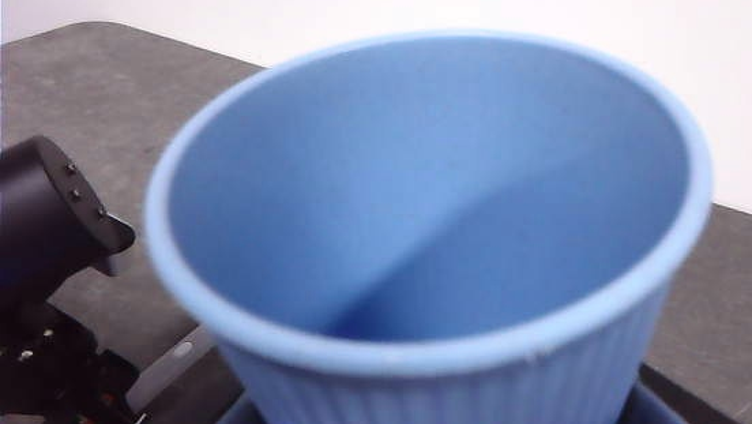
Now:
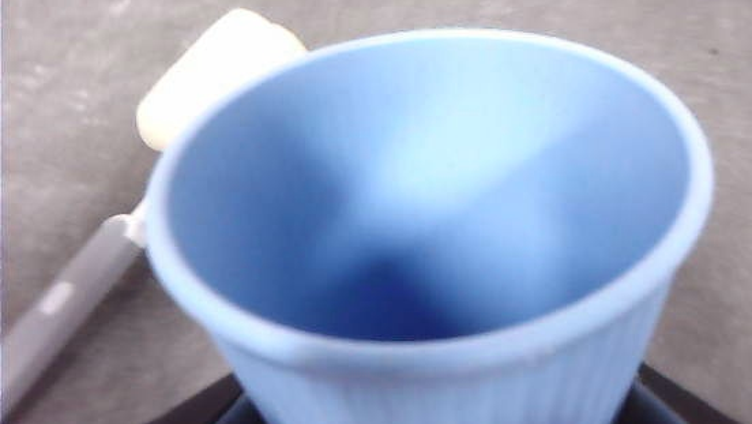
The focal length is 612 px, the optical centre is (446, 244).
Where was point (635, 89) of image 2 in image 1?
moved
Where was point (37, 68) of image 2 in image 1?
hidden
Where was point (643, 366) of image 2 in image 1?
on the gripper
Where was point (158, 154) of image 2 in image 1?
hidden
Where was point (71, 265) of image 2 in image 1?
[186, 340]
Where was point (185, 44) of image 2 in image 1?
hidden
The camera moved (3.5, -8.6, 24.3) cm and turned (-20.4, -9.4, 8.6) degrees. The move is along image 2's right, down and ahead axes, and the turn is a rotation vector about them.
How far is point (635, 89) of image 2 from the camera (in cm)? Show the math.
Match in image 1: it moved, so can't triangulate
Depth ≈ 9.3 cm
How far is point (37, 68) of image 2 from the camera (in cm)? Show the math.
Match in image 1: hidden, so can't triangulate
Depth ≈ 34.9 cm
